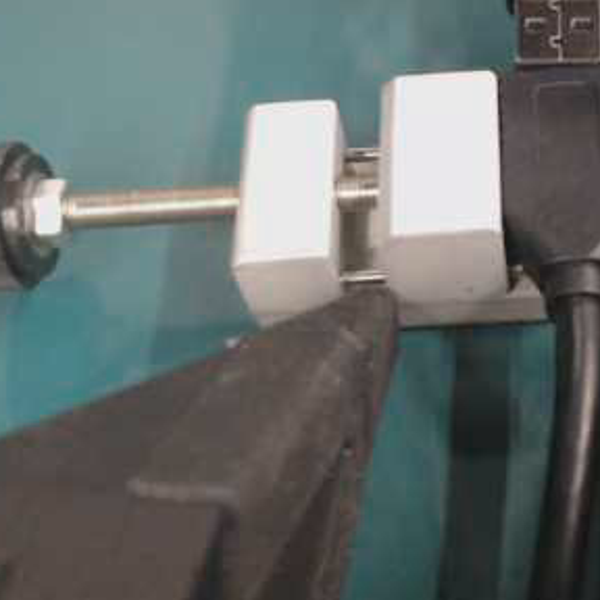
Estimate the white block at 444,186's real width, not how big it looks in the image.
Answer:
~13 mm
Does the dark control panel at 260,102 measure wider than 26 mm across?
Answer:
can't see any dark control panel
